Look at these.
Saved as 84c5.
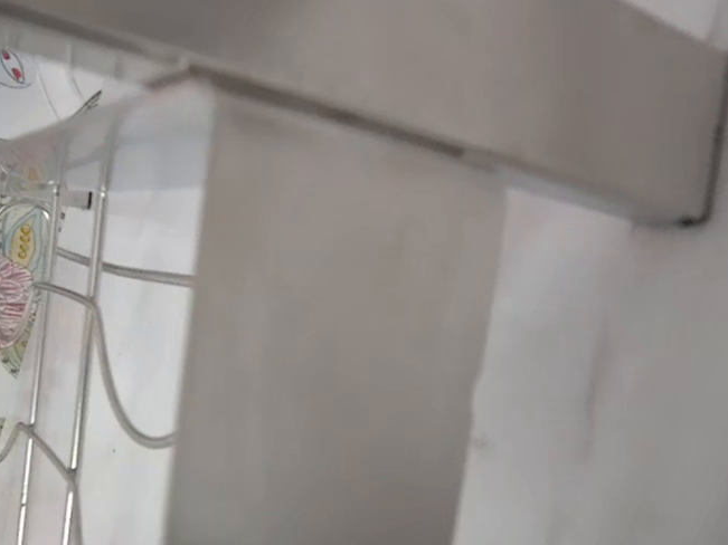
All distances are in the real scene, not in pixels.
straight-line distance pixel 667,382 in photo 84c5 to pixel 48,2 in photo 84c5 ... 84 mm
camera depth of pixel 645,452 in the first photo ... 102 mm
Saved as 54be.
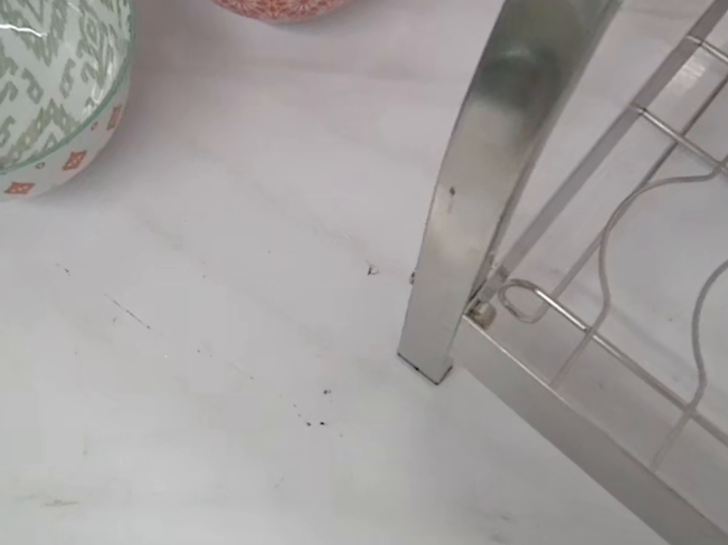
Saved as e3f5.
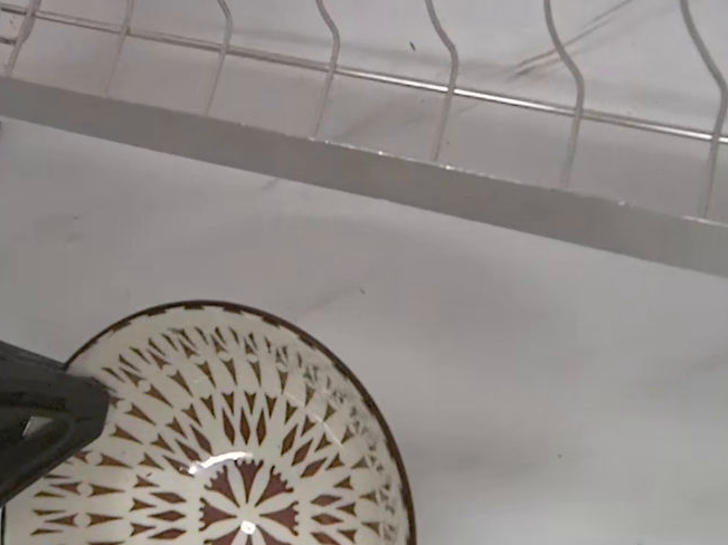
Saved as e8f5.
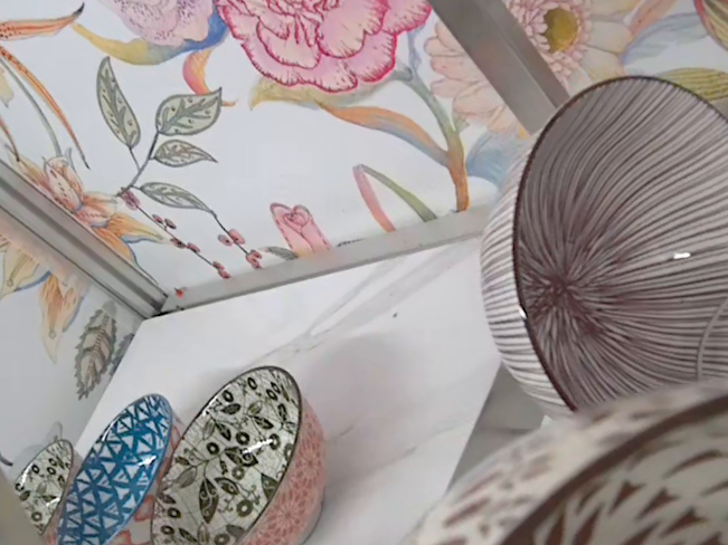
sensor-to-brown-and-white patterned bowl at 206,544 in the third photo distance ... 210 mm
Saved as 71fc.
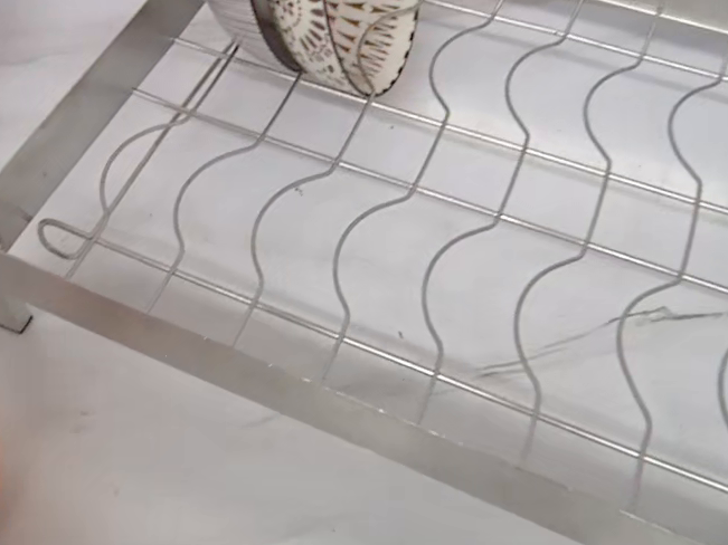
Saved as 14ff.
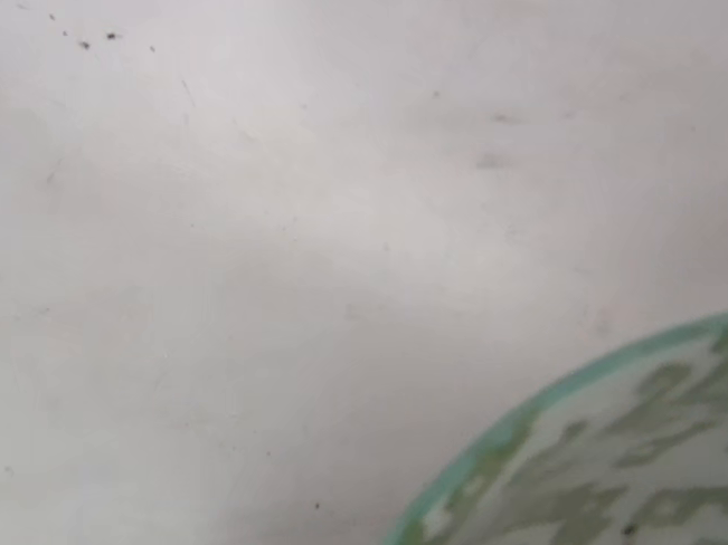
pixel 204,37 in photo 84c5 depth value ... 62 mm
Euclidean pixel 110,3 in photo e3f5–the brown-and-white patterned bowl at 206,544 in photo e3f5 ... 212 mm
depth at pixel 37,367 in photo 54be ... 285 mm
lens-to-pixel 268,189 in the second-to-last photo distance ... 383 mm
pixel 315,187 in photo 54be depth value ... 326 mm
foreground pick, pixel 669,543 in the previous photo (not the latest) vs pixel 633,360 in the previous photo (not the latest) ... Pixel 669,543 in the previous photo (not the latest)
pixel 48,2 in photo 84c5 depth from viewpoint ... 56 mm
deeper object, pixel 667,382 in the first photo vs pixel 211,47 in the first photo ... Pixel 667,382 in the first photo
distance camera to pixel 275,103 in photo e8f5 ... 530 mm
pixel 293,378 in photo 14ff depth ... 132 mm
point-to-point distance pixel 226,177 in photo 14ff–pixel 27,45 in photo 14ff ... 46 mm
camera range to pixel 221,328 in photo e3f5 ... 204 mm
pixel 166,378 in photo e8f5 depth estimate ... 657 mm
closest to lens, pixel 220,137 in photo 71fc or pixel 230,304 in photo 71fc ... Pixel 230,304 in photo 71fc
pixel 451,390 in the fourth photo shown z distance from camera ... 398 mm
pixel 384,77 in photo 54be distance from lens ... 353 mm
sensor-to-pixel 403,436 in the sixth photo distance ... 129 mm
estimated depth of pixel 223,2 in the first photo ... 63 mm
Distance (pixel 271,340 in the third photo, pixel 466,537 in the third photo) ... 92 mm
